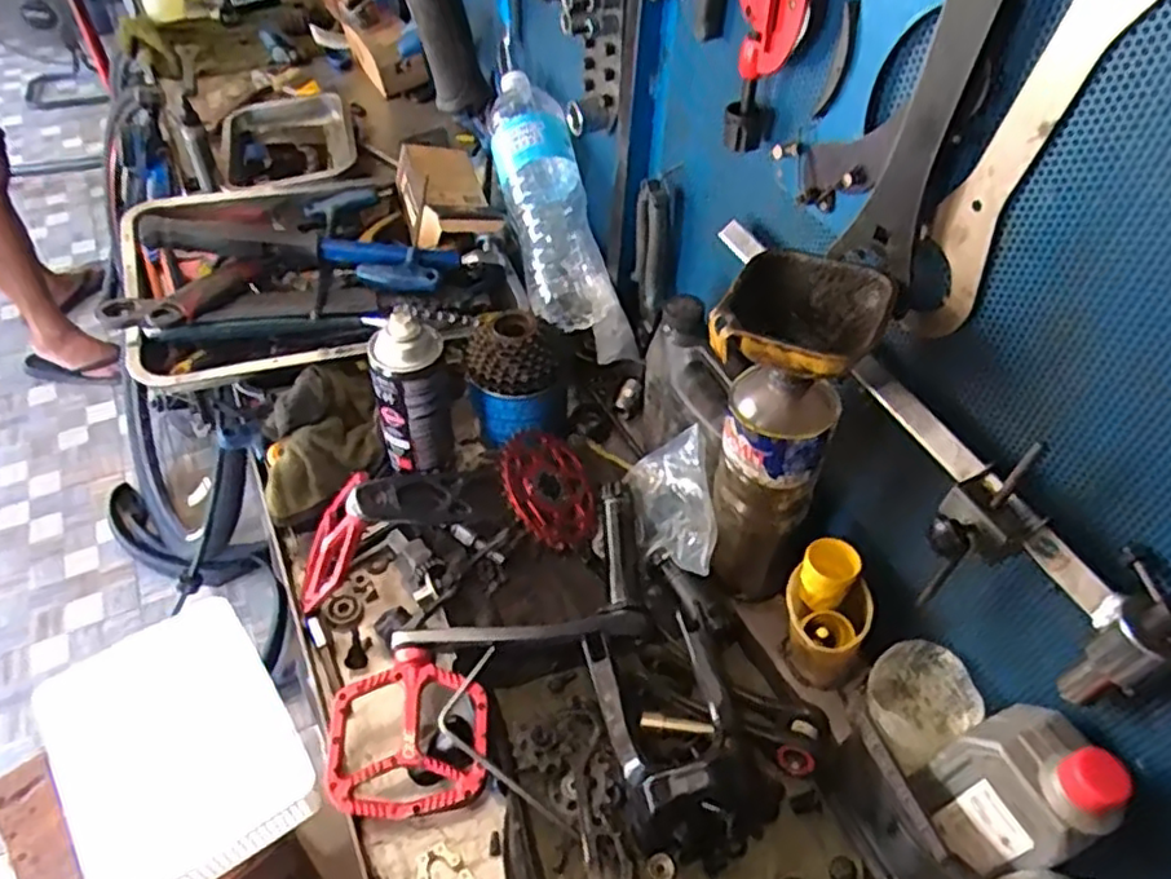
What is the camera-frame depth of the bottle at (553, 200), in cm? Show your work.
Edges: (509, 70), (583, 330)
Physical size parallel to the image plane ≈ 29.7 cm
Size in the image = √((583 − 509)² + (330 − 70)²) = 270 px
Focal length ≈ 780 px
Depth = focal length × physical size ÷ size in the image = 780 × 29.7 ÷ 270 = 85.8 cm
